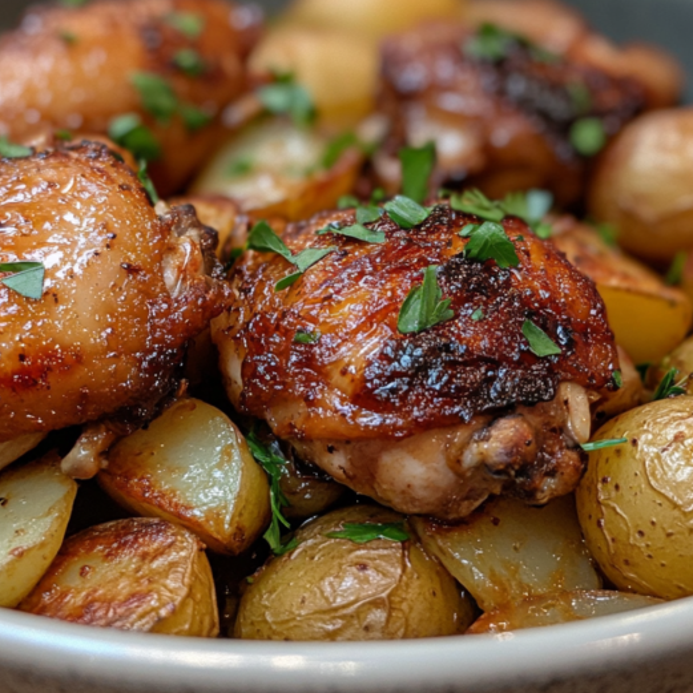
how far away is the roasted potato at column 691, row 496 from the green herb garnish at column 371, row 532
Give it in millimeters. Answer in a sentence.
The vector from the green herb garnish at column 371, row 532 to the roasted potato at column 691, row 496 has a length of 61 mm.

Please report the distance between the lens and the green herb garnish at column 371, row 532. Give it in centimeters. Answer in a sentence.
The camera sees the green herb garnish at column 371, row 532 at a depth of 24.8 cm.

